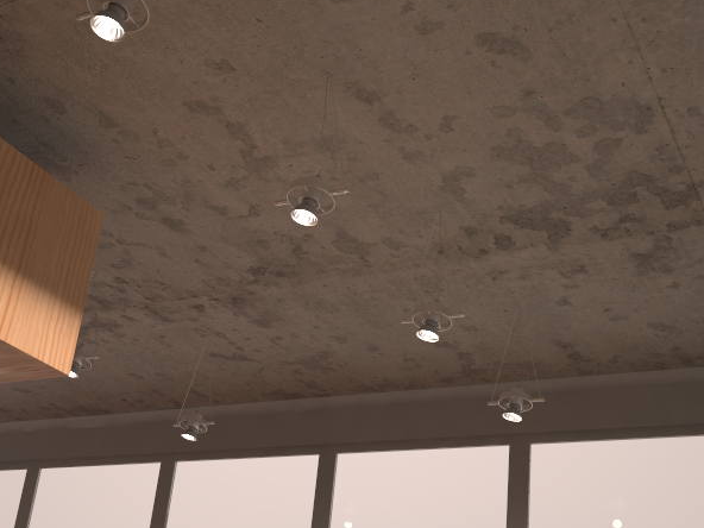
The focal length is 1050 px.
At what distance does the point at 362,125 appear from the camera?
127 inches

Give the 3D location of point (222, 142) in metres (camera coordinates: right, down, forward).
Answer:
(-0.41, -0.39, 3.38)

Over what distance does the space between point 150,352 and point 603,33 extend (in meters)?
3.09

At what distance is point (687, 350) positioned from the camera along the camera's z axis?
4.51 meters

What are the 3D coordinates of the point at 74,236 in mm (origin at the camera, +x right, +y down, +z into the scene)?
(-883, -88, 3319)

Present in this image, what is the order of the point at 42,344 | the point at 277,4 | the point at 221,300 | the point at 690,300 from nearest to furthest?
1. the point at 277,4
2. the point at 42,344
3. the point at 690,300
4. the point at 221,300

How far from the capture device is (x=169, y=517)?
18.4 feet

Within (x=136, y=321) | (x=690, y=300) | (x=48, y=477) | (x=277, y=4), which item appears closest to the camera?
(x=277, y=4)

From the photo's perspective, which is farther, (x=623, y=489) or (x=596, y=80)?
(x=623, y=489)

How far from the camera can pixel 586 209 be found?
3551mm

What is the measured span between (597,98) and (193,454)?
3480mm

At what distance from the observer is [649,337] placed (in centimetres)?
442

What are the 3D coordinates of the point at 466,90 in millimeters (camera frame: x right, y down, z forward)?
(325, -490, 3029)

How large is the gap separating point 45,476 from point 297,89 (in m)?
3.92

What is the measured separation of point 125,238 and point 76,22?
4.24 ft

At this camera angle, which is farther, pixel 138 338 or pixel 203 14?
pixel 138 338

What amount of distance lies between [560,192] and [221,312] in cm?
176

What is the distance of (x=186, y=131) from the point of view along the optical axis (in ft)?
11.0

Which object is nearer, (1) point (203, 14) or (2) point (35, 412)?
(1) point (203, 14)

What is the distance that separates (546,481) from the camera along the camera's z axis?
4734mm

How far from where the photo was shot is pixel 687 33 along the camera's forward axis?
273 centimetres

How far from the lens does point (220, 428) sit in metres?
5.67

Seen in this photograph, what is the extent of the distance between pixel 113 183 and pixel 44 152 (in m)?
0.26
